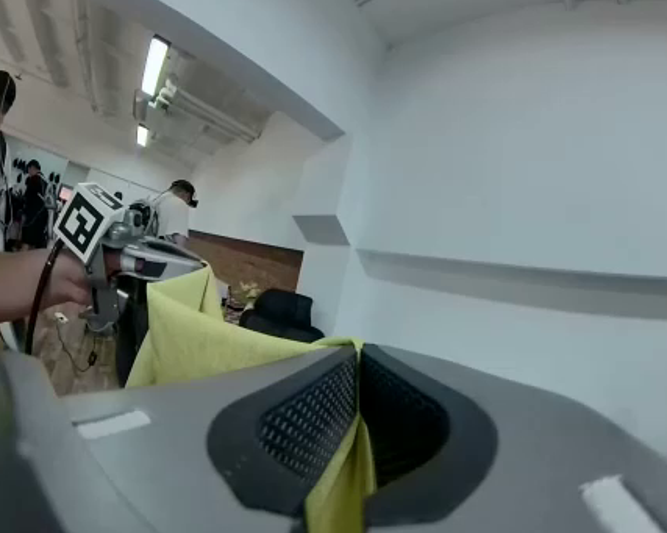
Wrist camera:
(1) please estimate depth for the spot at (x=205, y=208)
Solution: 3.64 m
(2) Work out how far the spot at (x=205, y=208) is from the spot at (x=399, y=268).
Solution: 3.56 m
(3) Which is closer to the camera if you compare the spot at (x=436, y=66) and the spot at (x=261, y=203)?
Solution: The spot at (x=436, y=66)
